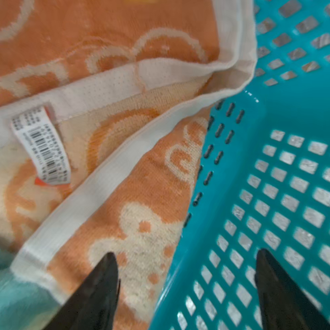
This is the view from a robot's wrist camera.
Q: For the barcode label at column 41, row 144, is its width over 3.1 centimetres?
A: No.
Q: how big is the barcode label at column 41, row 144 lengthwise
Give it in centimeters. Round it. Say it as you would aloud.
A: Three centimetres.
